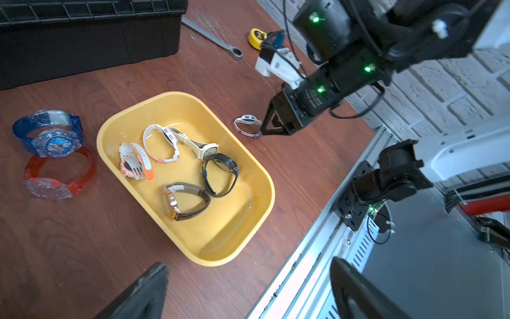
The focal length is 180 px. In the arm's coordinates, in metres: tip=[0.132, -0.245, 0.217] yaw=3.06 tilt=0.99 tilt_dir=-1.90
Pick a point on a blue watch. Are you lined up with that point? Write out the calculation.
Blue watch: at (57, 142)
Where the gripper would land if lowered vertically: (210, 261)
Gap right in the picture: about -0.204 m
Gap up in the picture: about 0.126 m
Picture right, in the arm's axes = (cos(yaw), sin(yaw)) = (cos(3.06), sin(3.06)) = (-0.997, 0.082)
Picture up, in the arm's axes = (-sin(yaw), cos(yaw)) = (-0.082, -0.997)
Move = gap right * picture right + gap up * picture up = -0.204 * (-0.997, 0.082) + 0.126 * (-0.082, -0.997) = (0.193, -0.142) m
New position = tip + move = (0.132, -0.245) + (0.193, -0.142) = (0.325, -0.387) m
Distance to move = sqrt(0.193^2 + (-0.142)^2) = 0.240 m
Lined up (within 0.02 m)? 0.240 >= 0.02, so no
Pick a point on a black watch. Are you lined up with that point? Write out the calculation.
Black watch: at (222, 160)
Where the gripper would land if lowered vertically: (210, 261)
Gap right in the picture: about 0.008 m
Gap up in the picture: about 0.143 m
Picture right, in the arm's axes = (cos(yaw), sin(yaw)) = (cos(3.06), sin(3.06)) = (-0.997, 0.082)
Picture up, in the arm's axes = (-sin(yaw), cos(yaw)) = (-0.082, -0.997)
Move = gap right * picture right + gap up * picture up = 0.008 * (-0.997, 0.082) + 0.143 * (-0.082, -0.997) = (-0.020, -0.142) m
New position = tip + move = (0.132, -0.245) + (-0.020, -0.142) = (0.112, -0.387) m
Distance to move = sqrt((-0.020)^2 + (-0.142)^2) = 0.143 m
Lined up (within 0.02 m)? 0.143 >= 0.02, so no
